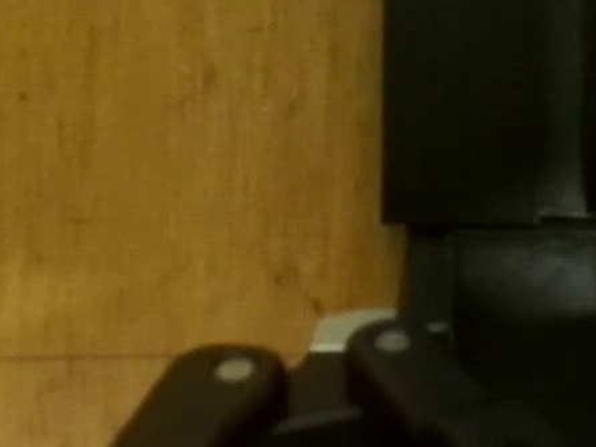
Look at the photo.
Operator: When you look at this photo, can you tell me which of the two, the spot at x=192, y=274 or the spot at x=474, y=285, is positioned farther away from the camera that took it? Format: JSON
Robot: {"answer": "spot at x=192, y=274"}
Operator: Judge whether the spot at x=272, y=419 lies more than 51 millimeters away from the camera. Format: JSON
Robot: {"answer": true}
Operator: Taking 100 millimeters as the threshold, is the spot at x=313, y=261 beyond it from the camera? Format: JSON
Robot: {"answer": true}
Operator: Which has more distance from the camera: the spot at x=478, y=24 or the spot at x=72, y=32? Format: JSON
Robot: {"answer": "spot at x=72, y=32"}
